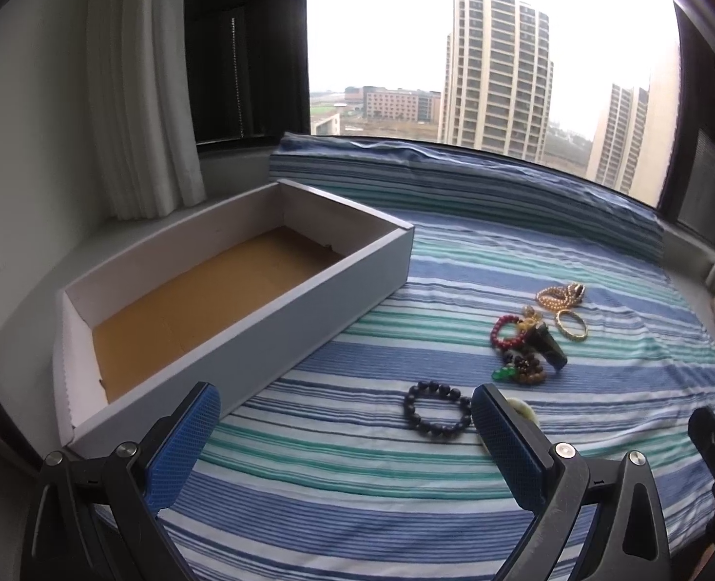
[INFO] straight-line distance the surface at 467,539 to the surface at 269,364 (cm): 27.7
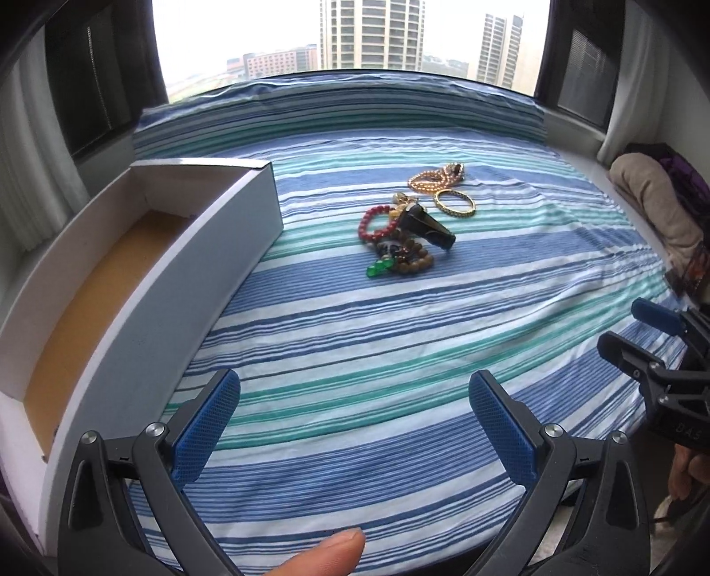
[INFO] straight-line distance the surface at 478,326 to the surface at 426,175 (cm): 29.4
